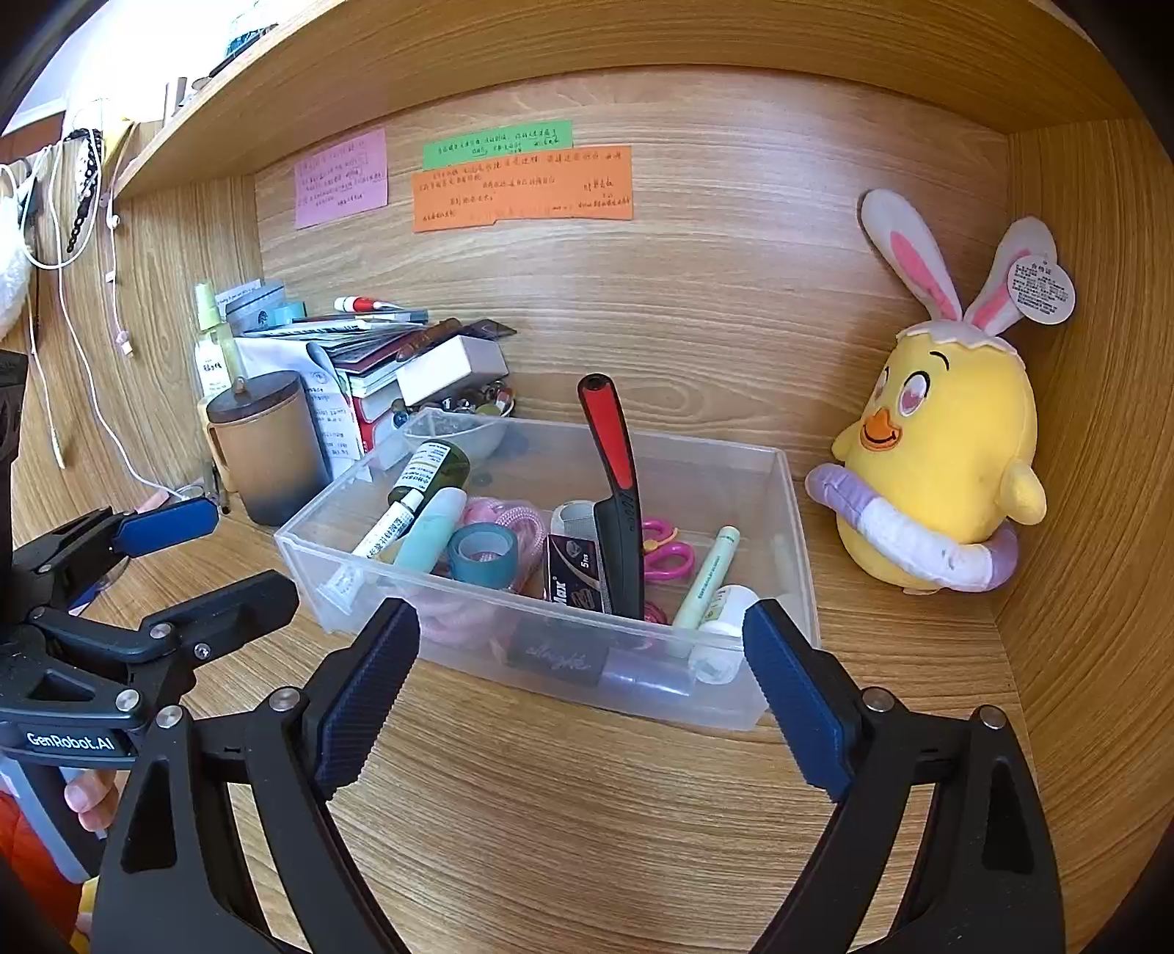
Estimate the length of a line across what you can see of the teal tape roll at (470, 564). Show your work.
Actual size ≈ 3.8 cm
Opposite edges: (447, 555), (518, 555)
Apparent size = 518 - 447 = 71 px
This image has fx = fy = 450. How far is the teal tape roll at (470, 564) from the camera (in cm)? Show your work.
Distance from the camera = focal length × actual size / apparent size = 450 × 3.8 / 71 = 24.1 cm
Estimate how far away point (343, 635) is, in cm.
24.1
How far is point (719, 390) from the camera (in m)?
0.362
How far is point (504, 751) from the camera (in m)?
0.185
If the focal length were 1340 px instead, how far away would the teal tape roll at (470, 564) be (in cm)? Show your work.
Distance from the camera = focal length × actual size / apparent size = 1340 × 3.8 / 71 = 71.7 cm
